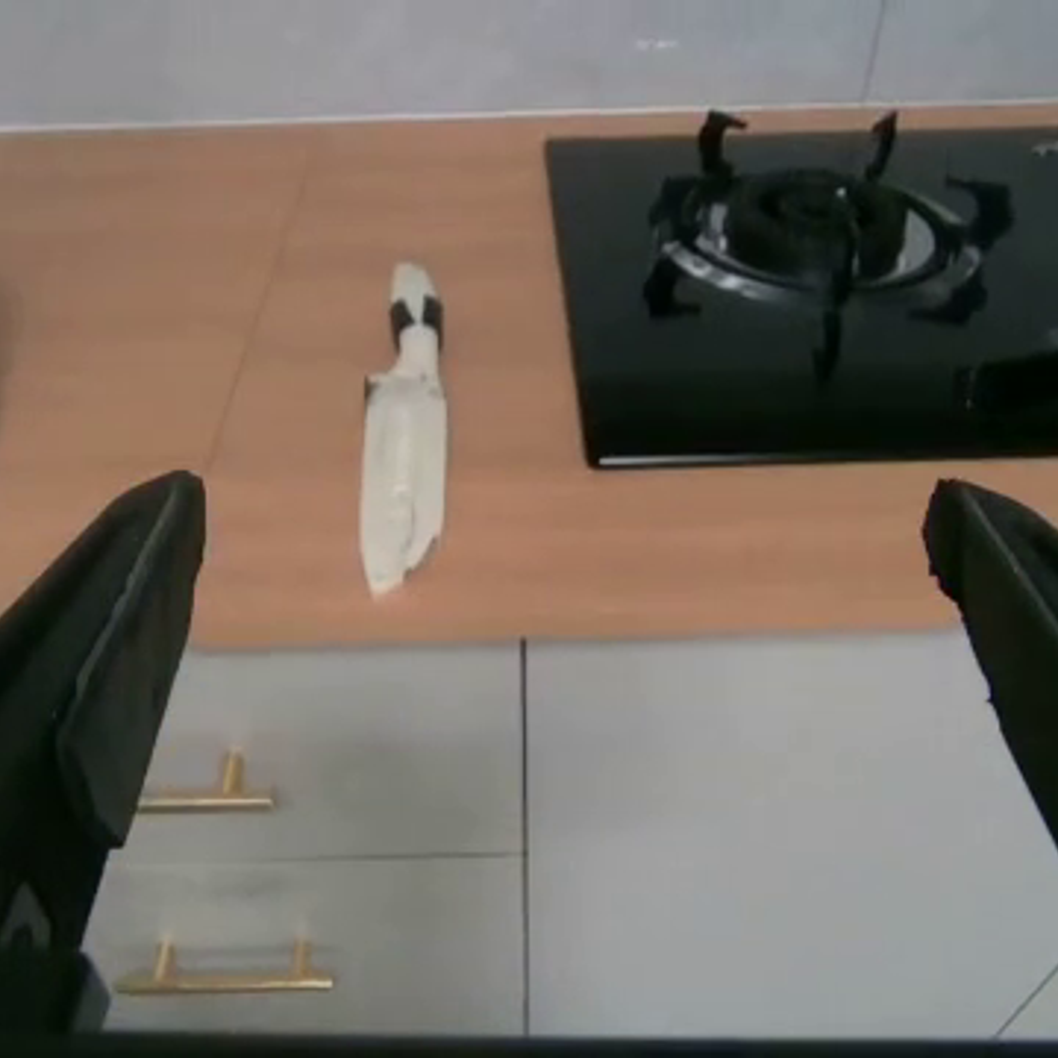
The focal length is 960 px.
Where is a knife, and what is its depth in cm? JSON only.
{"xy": [404, 456], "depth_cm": 48.1}
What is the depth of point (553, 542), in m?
0.45
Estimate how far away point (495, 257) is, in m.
0.63
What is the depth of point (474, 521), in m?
0.46
